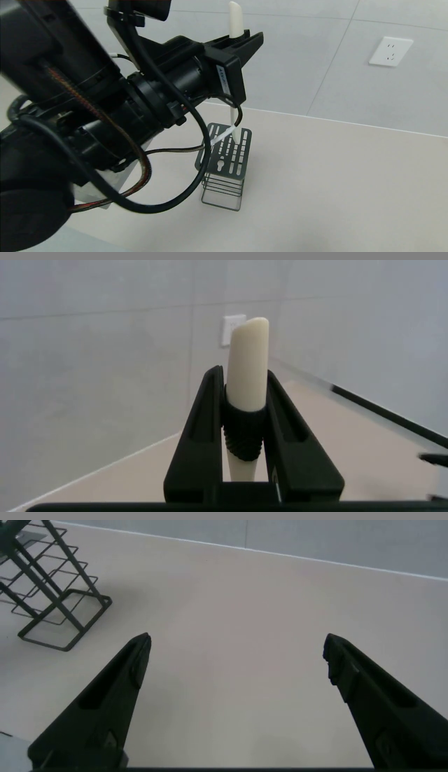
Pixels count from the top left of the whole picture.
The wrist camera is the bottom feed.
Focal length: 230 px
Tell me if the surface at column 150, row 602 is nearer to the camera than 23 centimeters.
no
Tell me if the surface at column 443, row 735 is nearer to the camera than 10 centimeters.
yes
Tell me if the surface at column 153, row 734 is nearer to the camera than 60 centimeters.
yes
